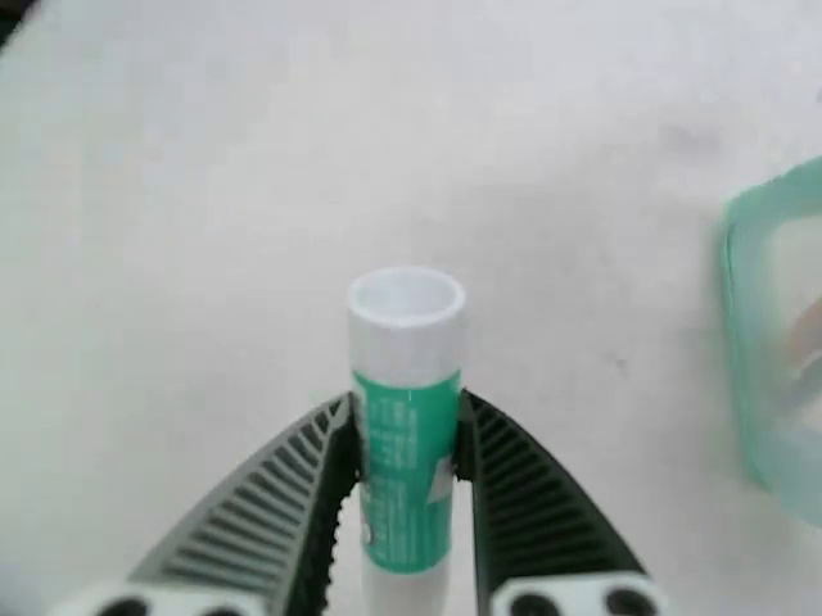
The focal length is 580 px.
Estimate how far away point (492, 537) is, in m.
0.092
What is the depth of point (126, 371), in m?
0.352
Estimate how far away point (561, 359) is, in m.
0.281
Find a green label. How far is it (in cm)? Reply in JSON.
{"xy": [406, 426], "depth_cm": 11.6}
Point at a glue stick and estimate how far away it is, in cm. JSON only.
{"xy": [406, 516], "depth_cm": 12.7}
